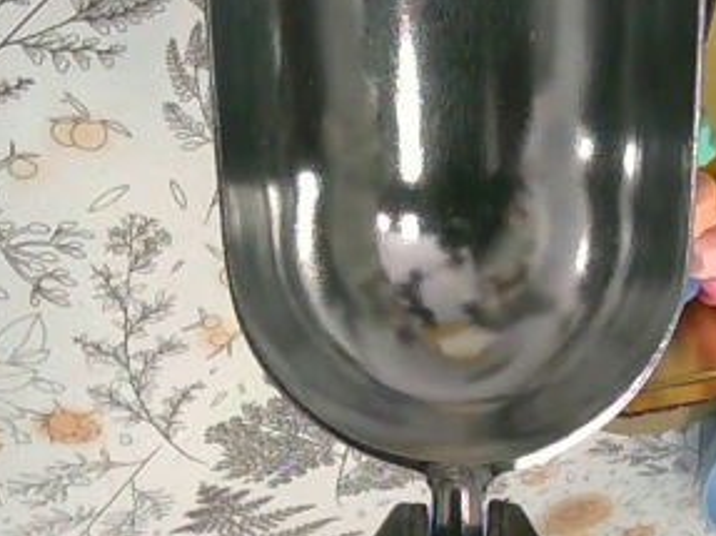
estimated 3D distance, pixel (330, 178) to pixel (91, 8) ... 12.2 centimetres
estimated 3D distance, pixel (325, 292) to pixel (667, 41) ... 5.9 centimetres
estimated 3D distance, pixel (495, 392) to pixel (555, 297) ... 1.6 centimetres
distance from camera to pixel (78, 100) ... 25.9 centimetres
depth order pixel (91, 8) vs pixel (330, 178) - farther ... pixel (91, 8)
